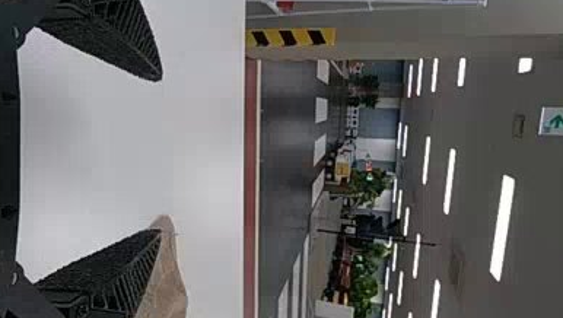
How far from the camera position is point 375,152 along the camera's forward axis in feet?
32.719

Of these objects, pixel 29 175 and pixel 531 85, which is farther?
pixel 531 85

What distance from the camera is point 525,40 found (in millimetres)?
1806

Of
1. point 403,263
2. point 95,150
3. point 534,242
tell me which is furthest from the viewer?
point 403,263

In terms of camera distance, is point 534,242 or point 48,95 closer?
point 48,95

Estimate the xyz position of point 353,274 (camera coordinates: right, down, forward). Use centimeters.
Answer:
(225.9, 363.0, 988.5)

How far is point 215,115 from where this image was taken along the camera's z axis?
1.562 feet

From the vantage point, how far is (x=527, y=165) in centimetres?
327.7

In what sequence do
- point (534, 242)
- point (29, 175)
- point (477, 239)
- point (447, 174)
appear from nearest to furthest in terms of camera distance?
1. point (29, 175)
2. point (534, 242)
3. point (477, 239)
4. point (447, 174)

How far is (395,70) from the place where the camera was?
372.10 inches

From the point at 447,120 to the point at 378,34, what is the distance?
544.2 centimetres

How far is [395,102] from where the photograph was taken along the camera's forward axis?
9.628m

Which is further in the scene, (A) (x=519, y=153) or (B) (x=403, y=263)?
(B) (x=403, y=263)

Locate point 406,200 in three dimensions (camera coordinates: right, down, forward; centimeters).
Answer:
(351.9, 117.3, 888.0)

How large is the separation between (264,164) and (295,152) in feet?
4.896

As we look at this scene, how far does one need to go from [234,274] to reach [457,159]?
6.041 metres

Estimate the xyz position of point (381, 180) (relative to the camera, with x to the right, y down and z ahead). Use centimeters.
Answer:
(289.9, 61.3, 914.8)

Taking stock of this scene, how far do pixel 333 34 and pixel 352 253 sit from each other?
30.707ft

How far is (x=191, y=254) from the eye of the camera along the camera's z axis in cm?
43.6

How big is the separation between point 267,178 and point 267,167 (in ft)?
0.436

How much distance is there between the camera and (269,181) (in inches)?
142.36

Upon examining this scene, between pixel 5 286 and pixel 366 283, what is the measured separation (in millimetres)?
10672

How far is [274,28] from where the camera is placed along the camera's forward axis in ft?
6.727
